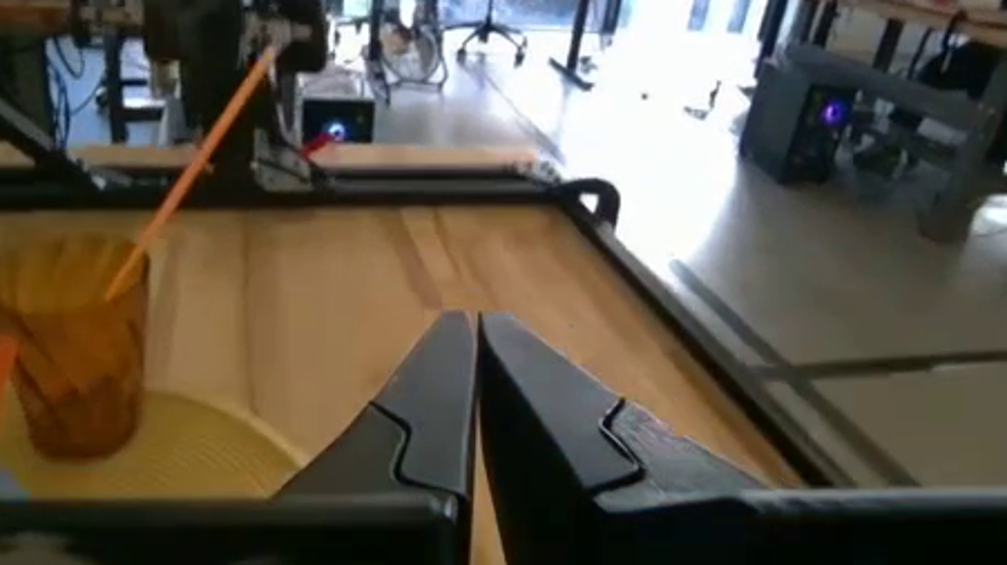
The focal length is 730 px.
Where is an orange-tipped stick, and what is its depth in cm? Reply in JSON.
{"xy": [168, 206], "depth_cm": 42.3}
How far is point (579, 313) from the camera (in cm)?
63.3
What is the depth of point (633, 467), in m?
0.063
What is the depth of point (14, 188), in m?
0.713
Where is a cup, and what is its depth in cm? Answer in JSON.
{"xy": [74, 322], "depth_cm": 37.8}
